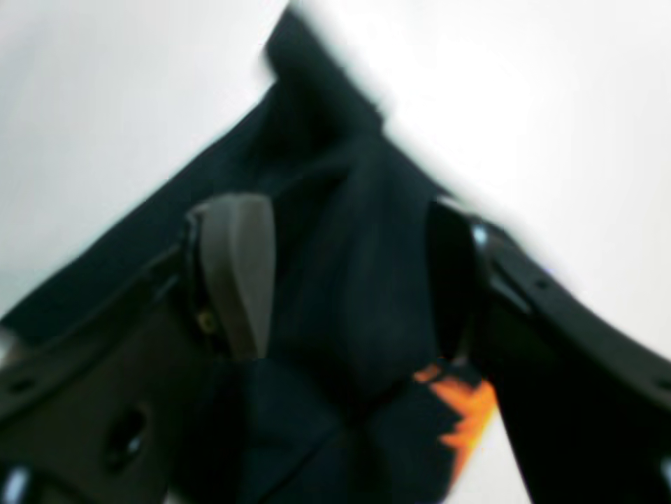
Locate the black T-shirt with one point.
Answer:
(347, 301)

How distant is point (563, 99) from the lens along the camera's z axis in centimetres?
30.4

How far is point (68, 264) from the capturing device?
0.225 meters

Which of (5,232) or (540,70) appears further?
(540,70)

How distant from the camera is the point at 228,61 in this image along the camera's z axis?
0.871ft

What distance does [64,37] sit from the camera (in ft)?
0.822

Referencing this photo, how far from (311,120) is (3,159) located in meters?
0.184

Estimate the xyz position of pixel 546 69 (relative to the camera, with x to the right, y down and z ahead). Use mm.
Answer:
(174, -149, 307)

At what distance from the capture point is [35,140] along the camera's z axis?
0.775ft

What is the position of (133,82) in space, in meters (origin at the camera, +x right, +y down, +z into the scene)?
(-0.131, -0.110, 0.253)

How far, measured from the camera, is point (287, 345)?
22.4 centimetres

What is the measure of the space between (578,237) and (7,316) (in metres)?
0.373

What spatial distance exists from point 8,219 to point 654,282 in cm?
44.0

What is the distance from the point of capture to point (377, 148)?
25.7cm

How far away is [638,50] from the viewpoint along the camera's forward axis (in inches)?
12.79

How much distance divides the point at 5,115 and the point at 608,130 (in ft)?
1.409
